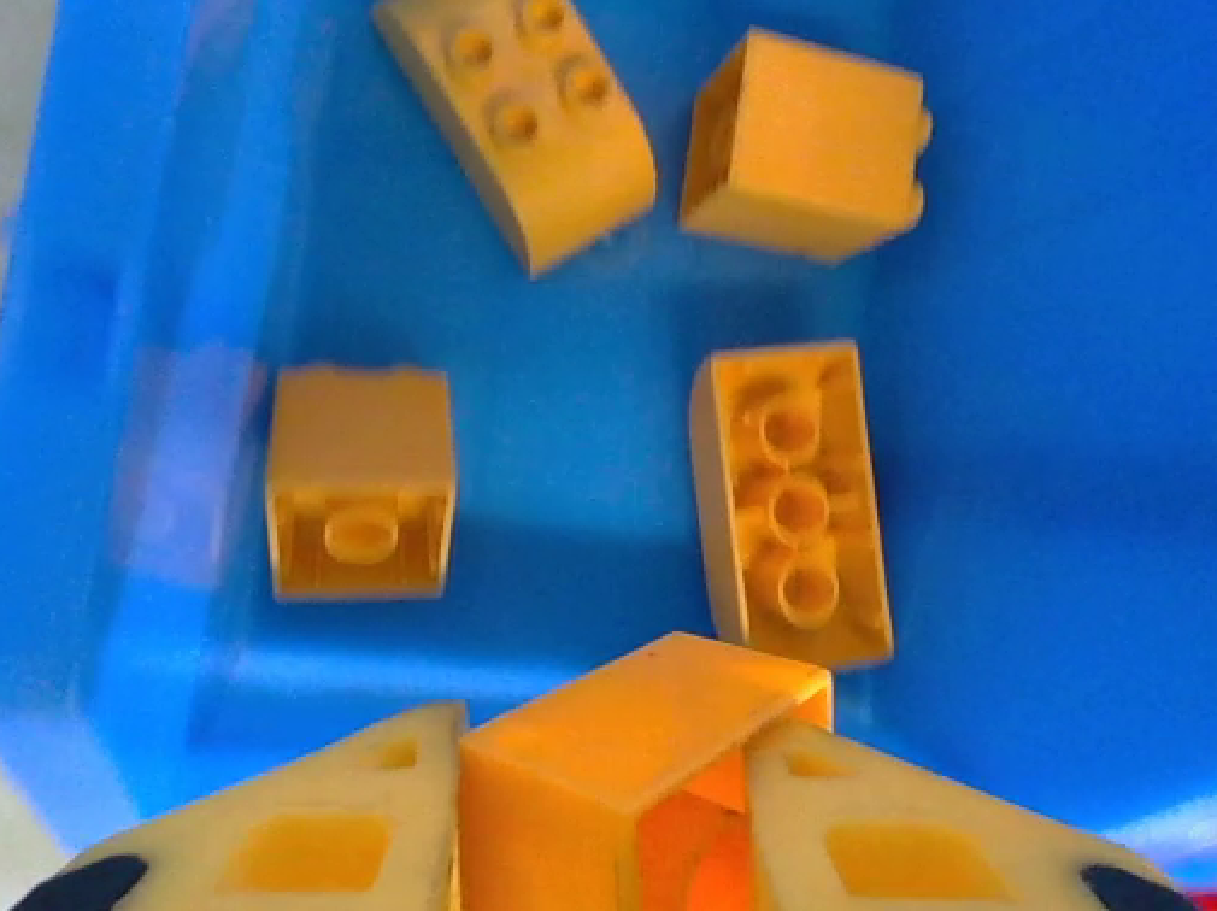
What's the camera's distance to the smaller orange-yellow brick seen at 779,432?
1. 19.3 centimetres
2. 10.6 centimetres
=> 1
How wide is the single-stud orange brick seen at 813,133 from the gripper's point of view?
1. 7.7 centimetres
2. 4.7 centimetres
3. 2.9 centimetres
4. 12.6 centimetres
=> 2
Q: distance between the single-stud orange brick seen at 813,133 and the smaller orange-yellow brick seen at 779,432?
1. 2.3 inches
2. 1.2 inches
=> 1
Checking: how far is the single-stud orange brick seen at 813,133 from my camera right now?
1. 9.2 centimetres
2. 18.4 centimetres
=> 2
